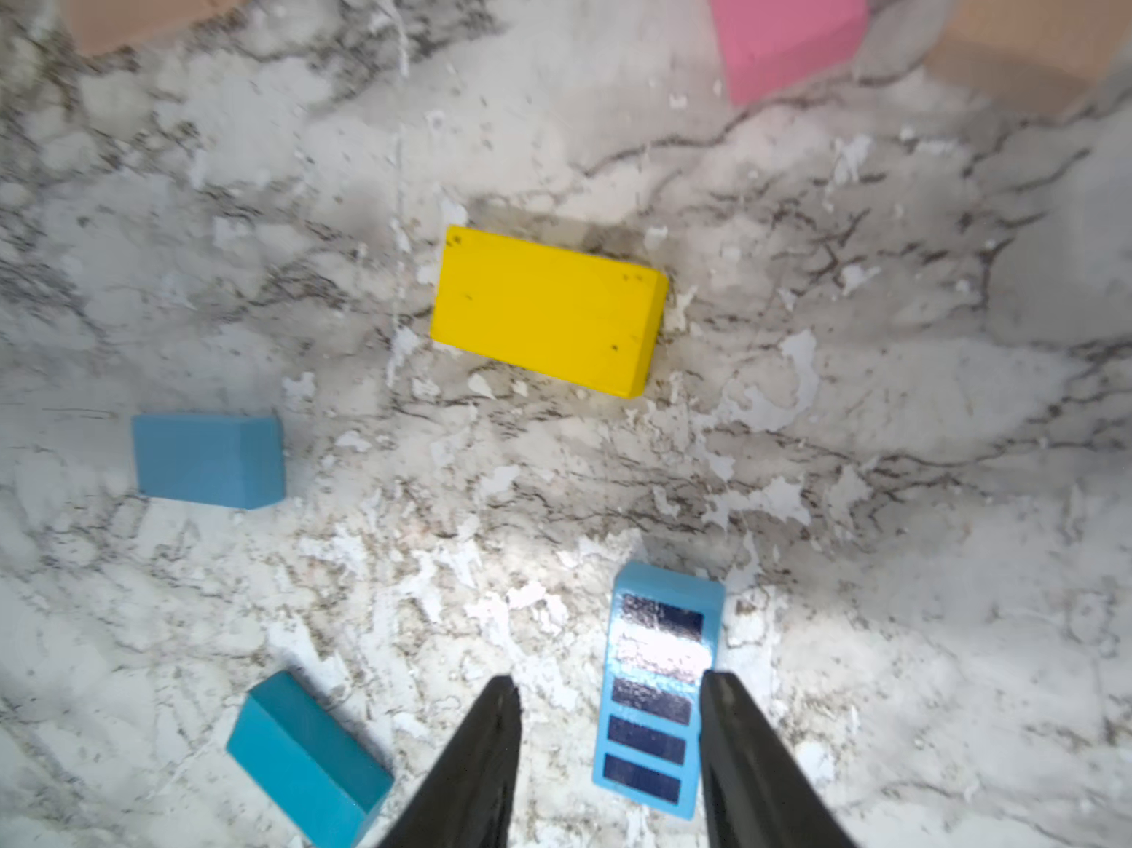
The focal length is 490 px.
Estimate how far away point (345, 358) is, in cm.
16.6
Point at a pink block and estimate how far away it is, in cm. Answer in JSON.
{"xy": [782, 35], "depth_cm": 10.4}
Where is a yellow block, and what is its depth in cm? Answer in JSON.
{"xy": [554, 311], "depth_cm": 12.5}
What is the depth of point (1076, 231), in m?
0.105
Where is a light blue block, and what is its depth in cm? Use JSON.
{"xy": [321, 778], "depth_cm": 16.9}
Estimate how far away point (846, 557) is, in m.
0.125
